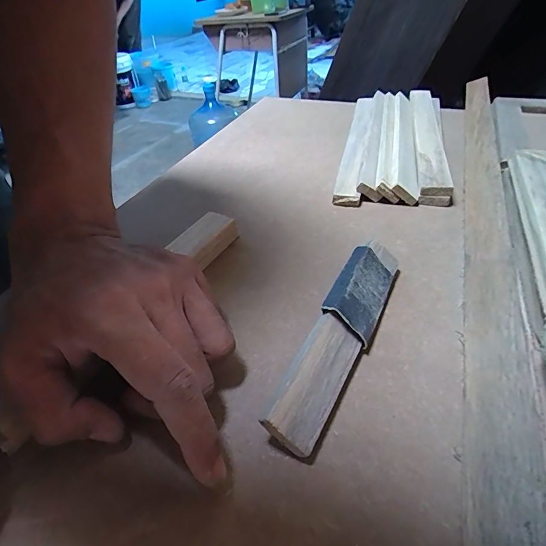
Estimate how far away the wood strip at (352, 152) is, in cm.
43.8
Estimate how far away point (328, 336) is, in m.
0.193
